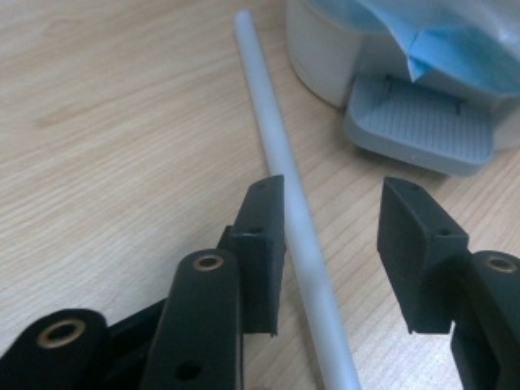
Need the grey foot pedal at x=408, y=122's length. (in metres) Leave out the unit.
0.066

camera to the thin white rod at x=332, y=351 distance pls
(in metres) Leave out the unit.
0.126

